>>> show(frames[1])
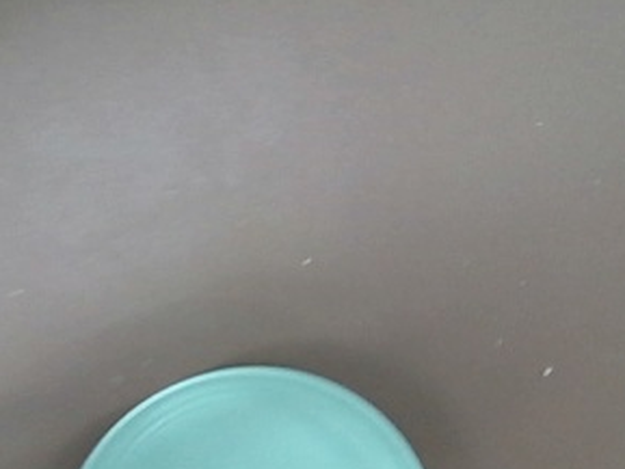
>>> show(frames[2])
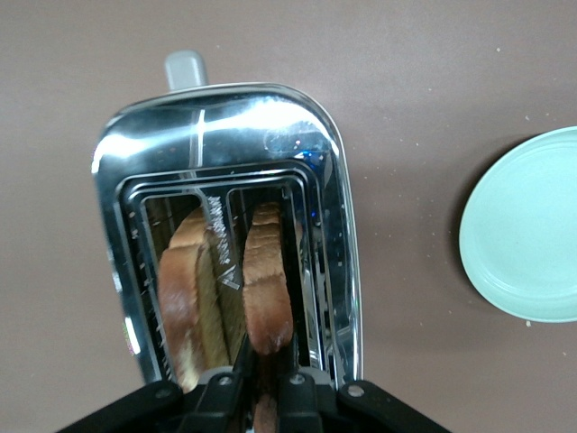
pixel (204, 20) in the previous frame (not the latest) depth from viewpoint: 444 mm
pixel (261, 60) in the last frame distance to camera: 348 mm
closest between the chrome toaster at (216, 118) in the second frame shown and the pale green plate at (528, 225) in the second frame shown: The chrome toaster
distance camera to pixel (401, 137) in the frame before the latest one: 464 mm
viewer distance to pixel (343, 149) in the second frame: 363 mm
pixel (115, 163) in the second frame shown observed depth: 197 mm
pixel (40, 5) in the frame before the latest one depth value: 429 mm
